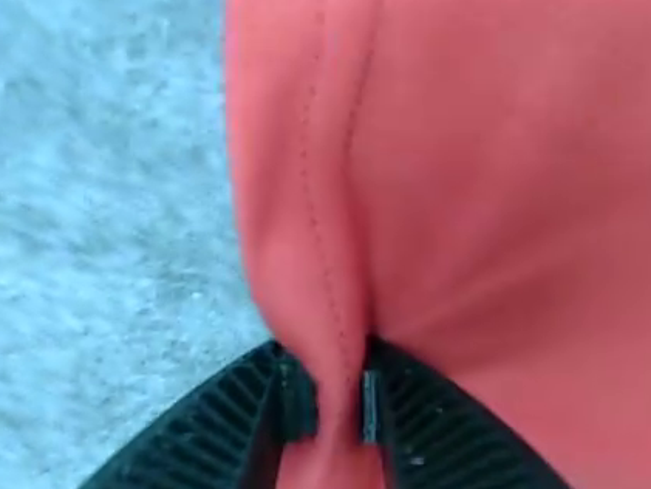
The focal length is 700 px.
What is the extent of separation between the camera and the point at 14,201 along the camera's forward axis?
0.097 m

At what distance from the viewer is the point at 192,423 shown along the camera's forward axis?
10.1 cm

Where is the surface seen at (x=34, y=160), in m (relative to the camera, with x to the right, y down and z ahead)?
(-0.038, -0.011, 0.094)

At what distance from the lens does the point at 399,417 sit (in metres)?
0.101

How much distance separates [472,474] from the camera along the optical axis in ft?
0.294

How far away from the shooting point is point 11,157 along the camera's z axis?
9.3 cm

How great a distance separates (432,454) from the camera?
0.093 m

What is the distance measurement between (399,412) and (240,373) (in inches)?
1.03

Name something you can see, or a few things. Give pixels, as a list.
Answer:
- red shirt (576, 197)

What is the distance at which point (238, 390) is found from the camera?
10.8cm

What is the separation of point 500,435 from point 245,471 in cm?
3.4

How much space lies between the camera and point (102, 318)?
10.7cm

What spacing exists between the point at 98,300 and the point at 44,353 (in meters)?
0.014

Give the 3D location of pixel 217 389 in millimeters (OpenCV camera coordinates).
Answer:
(-16, 22, 109)
